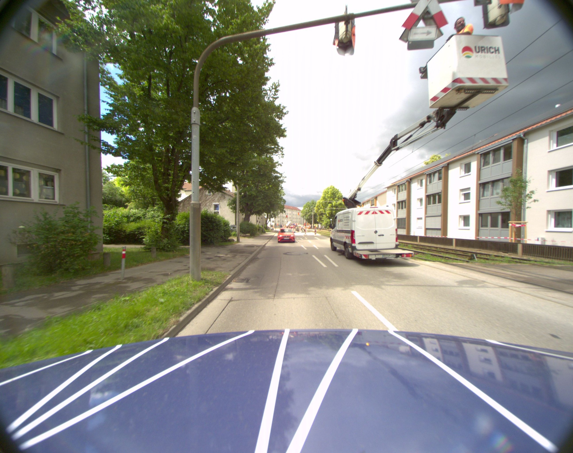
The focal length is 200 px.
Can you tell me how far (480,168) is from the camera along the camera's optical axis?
17.6m

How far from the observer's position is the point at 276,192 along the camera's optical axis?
31.7 meters

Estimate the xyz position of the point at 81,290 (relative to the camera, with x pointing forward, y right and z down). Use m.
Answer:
(4.84, -4.95, 1.49)

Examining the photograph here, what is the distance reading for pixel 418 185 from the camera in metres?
27.3

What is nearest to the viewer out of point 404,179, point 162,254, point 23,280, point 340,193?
point 23,280

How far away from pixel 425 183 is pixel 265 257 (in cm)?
2494

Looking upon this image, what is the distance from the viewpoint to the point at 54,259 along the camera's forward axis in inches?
206

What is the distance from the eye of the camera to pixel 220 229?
1554 cm

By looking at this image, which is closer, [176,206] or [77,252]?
[77,252]

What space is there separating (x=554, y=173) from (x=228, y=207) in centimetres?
3418

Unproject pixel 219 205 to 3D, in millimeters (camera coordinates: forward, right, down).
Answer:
(36691, -12488, -4262)

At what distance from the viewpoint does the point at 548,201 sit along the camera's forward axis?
13.3 metres

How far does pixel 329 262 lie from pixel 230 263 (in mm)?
4441

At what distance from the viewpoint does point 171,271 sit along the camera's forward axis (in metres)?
7.03

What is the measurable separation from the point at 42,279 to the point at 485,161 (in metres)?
27.5

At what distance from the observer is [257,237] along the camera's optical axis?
27507 millimetres

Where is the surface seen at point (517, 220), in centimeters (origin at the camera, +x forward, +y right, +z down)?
(1482, 1694, -62)

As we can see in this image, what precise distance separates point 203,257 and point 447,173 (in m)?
25.4

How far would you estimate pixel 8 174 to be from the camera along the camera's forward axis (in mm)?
6172

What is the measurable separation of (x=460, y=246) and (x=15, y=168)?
2164 centimetres

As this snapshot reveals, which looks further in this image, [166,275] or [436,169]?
[436,169]

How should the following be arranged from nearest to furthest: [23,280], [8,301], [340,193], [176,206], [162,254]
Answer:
1. [8,301]
2. [23,280]
3. [162,254]
4. [176,206]
5. [340,193]

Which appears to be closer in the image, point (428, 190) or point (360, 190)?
point (360, 190)
